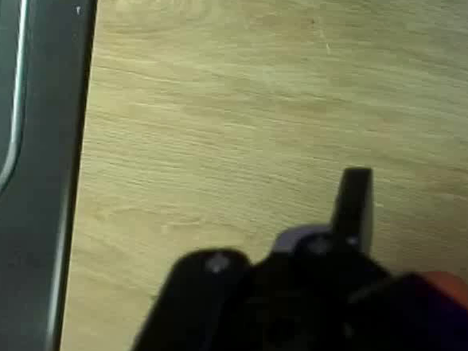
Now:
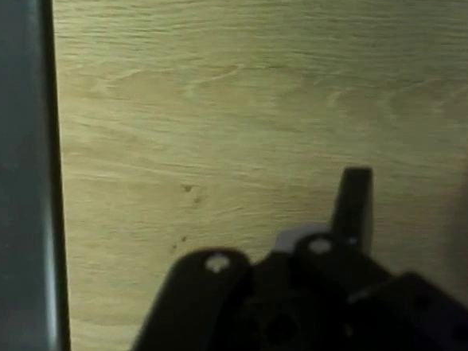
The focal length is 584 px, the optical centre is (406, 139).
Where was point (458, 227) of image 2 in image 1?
out of view
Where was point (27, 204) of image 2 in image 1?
[42, 281]
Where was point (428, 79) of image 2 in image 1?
hidden
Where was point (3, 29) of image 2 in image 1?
[47, 157]
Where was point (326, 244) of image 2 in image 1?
on the gripper
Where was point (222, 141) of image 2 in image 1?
hidden
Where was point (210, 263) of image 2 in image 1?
on the gripper
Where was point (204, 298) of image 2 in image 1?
on the gripper
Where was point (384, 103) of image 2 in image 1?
hidden
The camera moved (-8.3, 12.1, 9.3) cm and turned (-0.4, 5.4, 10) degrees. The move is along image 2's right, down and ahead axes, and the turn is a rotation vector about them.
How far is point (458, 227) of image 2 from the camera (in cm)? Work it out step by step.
Same point in image 1: out of view, so can't triangulate
Depth ≈ 31.8 cm
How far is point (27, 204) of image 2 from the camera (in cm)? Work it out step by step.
Same point in image 1: (42, 281)
Lens distortion: small
Without the rotation = (42, 281) rotated by (0.4, -5.4, -10) degrees = (-5, 356)
Parallax in y = 356 - 204 = 152 px
Pixels from centre = 356 - 139 = 217 px
Depth = (focal length * move down - pixels from centre * move ahead) / parallax = (584 * 12.1 - 217 * 9.3) / 152 = (7066.4 - 2018.1) / 152 = 5048.3 / 152 = 33.2 cm
